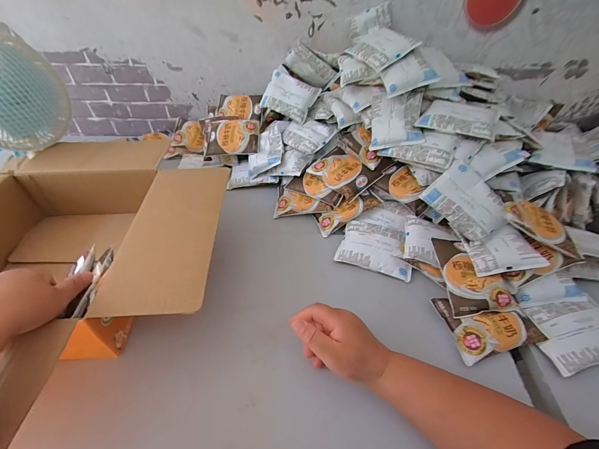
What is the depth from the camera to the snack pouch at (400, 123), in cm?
56.3
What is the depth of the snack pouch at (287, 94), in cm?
69.9
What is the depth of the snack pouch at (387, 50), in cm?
57.8
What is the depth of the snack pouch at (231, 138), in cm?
70.5
